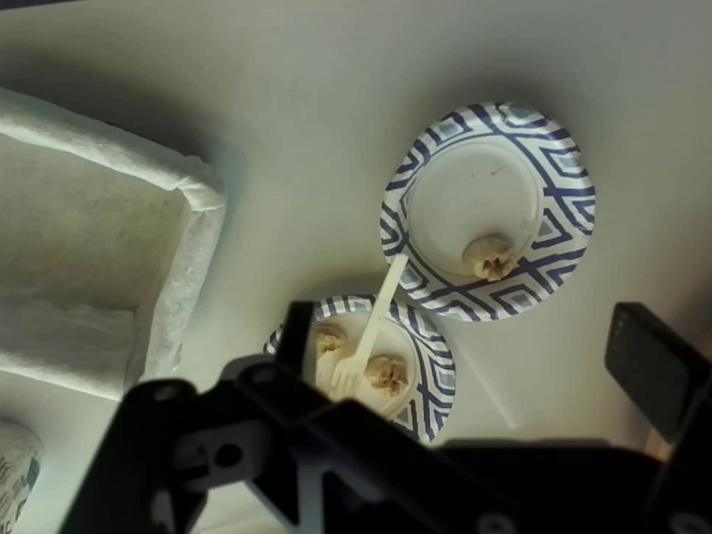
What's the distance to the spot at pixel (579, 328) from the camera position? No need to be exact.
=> about 17 inches
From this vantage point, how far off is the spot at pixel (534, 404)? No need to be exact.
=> about 18 inches
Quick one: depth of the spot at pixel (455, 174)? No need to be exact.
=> about 15 inches
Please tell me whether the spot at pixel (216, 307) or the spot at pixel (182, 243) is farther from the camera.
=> the spot at pixel (216, 307)
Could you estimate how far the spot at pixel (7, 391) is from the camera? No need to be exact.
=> about 16 inches
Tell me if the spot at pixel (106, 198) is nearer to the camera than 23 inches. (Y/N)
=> Y
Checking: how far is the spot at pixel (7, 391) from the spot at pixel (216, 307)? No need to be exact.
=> about 7 inches
